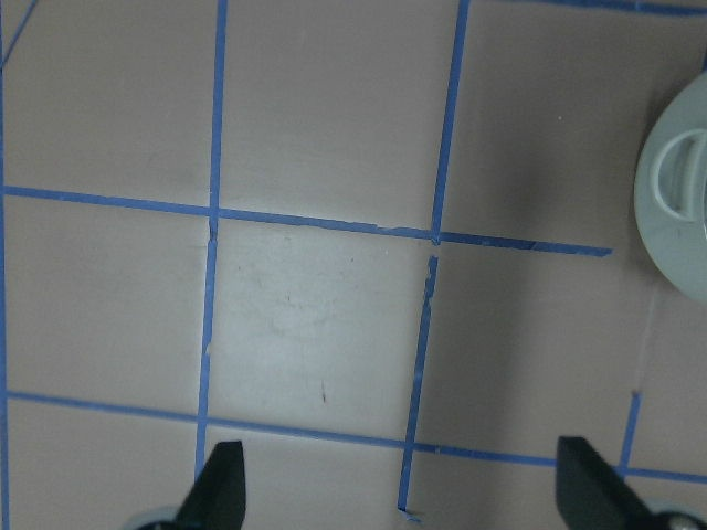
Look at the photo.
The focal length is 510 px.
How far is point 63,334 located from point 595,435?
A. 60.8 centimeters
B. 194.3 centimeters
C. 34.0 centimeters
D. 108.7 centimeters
A. 60.8 centimeters
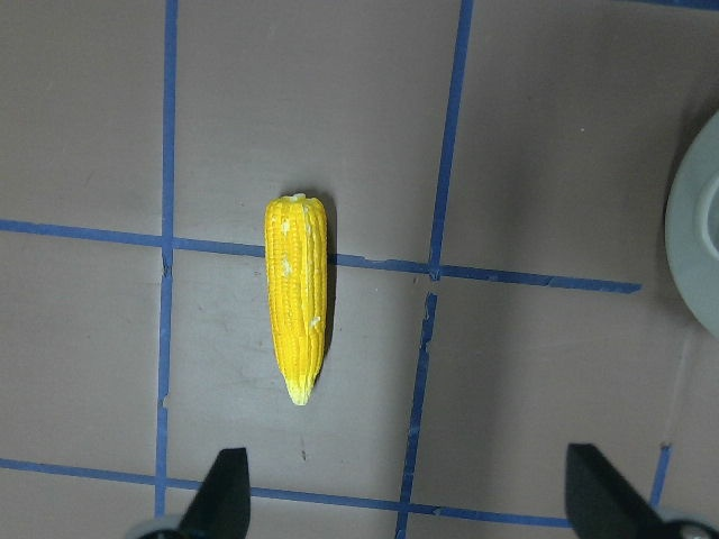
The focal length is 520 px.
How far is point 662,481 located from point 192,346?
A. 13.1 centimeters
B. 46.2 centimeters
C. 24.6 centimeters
B. 46.2 centimeters
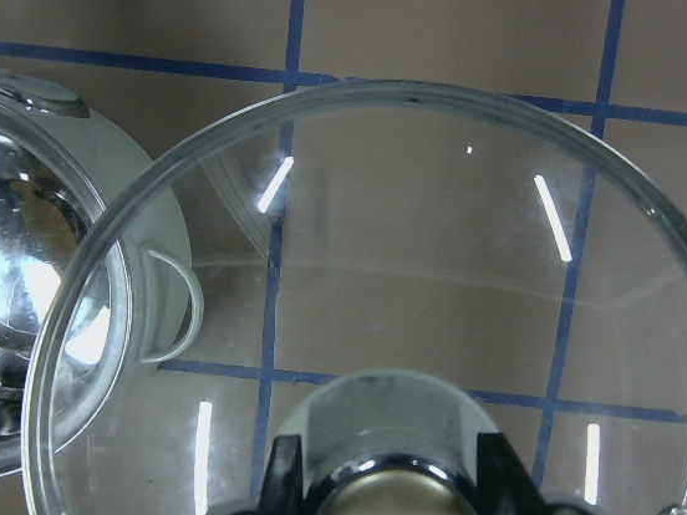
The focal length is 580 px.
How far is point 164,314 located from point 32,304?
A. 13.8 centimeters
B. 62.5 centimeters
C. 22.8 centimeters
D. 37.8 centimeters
A. 13.8 centimeters
